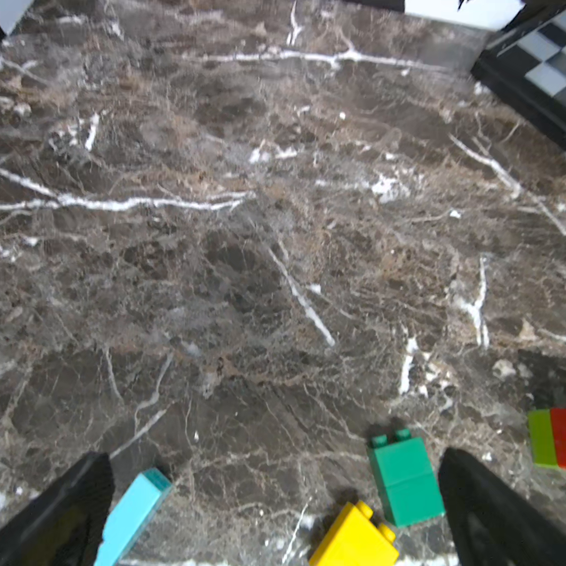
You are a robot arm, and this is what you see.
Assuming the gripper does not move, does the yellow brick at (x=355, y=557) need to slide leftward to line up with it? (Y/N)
Y
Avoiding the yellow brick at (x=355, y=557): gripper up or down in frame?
up
